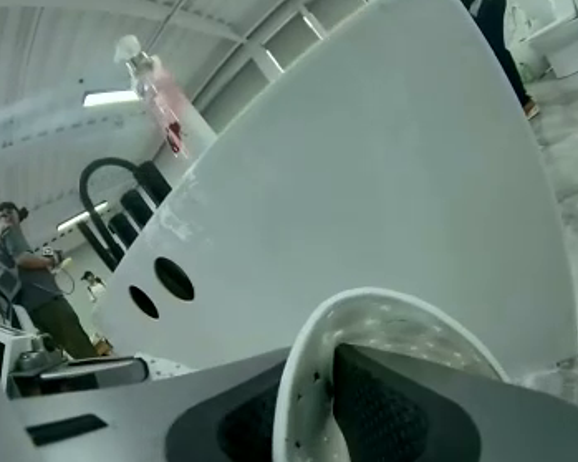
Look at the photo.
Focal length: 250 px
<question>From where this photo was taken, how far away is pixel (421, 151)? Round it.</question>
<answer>22 cm</answer>
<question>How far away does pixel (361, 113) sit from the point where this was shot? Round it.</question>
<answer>22 cm</answer>
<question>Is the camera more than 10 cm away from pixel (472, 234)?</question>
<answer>Yes</answer>
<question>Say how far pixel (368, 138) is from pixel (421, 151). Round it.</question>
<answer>5 cm</answer>
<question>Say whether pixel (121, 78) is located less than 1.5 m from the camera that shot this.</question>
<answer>No</answer>
